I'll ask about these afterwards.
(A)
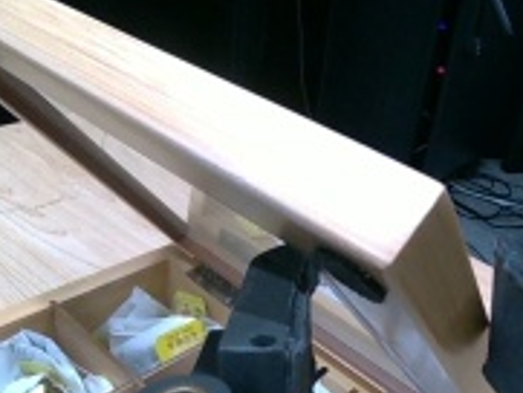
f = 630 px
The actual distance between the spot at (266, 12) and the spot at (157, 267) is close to 1290mm.
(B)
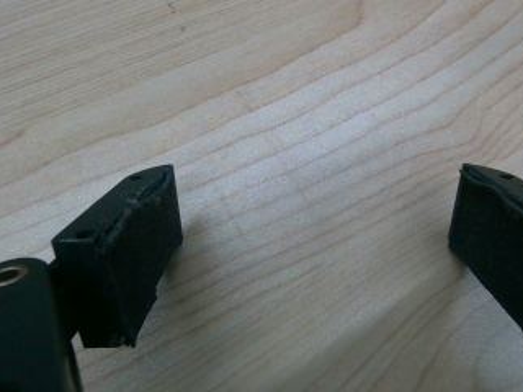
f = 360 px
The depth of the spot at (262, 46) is 134mm.
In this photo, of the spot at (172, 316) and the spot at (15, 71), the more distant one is the spot at (15, 71).
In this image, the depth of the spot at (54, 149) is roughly 120mm.
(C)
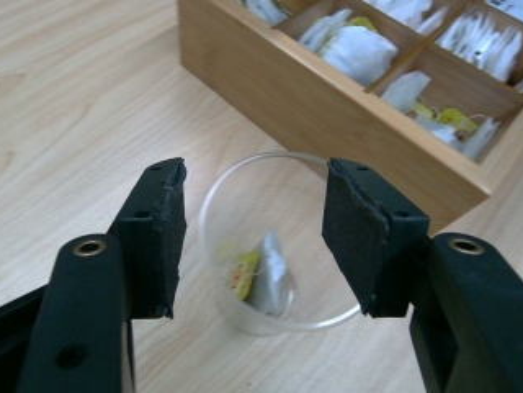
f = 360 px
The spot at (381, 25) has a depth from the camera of 242mm.
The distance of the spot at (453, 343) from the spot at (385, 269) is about 19mm.
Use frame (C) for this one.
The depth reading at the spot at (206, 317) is 201mm.
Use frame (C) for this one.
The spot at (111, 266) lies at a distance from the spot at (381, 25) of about 242mm.
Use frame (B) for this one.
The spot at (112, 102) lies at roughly 126mm from the camera.
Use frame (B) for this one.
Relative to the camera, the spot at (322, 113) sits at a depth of 119mm.
